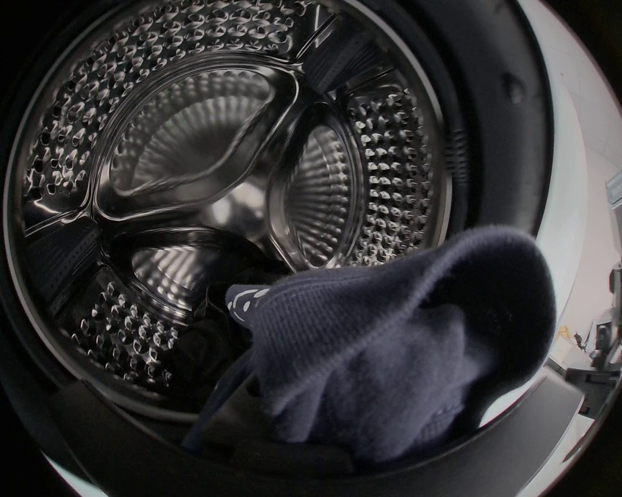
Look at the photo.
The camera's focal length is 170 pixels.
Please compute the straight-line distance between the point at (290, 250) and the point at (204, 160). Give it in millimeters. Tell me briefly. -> The straight-line distance between the point at (290, 250) and the point at (204, 160) is 198 mm.
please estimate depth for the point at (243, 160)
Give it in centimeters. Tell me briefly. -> Relative to the camera, the point at (243, 160) sits at a depth of 20.8 cm.
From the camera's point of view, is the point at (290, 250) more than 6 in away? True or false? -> True.
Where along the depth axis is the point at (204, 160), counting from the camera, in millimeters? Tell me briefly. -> In this image, the depth of the point at (204, 160) is roughly 189 mm.
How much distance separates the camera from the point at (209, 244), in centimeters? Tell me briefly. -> The point at (209, 244) has a depth from the camera of 23.9 cm.
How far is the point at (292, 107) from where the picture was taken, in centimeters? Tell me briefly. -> From the lens, the point at (292, 107) is about 21.8 cm away.
